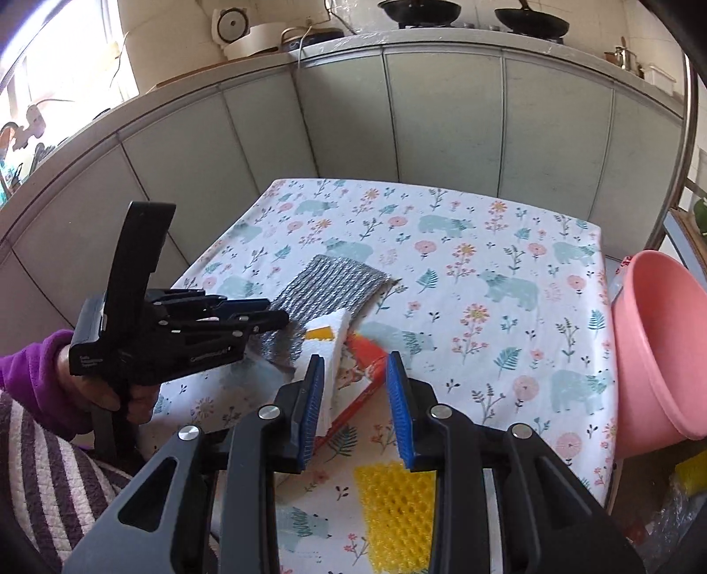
Is the camera more than 40 centimeters away from the spot at (574,228)? (yes/no)
No
Is the camera more than 10 centimeters away from the white wrapper at (328,348)? (yes/no)
Yes
Is the camera more than 30 centimeters away from the spot at (555,335)? (yes/no)
No
